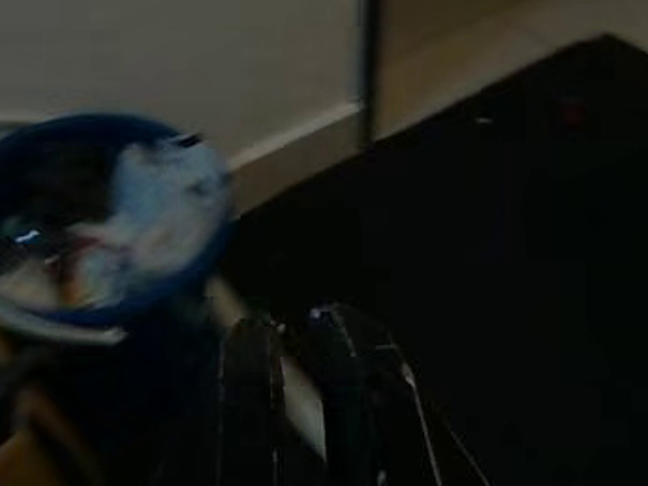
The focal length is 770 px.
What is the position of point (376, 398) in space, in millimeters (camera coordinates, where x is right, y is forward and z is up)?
(5, 80, -16)

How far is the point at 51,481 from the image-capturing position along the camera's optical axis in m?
0.619

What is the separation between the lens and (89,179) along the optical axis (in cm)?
80.1

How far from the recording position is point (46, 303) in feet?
2.401

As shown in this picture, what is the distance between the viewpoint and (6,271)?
29.64 inches

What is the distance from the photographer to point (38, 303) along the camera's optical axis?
72.8 cm

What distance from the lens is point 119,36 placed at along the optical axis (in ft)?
2.791

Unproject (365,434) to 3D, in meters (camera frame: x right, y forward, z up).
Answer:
(0.004, 0.077, -0.019)

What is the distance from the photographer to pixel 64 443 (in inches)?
25.31

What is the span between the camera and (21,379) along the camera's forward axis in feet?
1.975

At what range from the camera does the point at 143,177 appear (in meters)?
0.786

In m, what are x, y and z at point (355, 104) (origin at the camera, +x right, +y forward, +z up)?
(0.046, 1.147, 0.206)
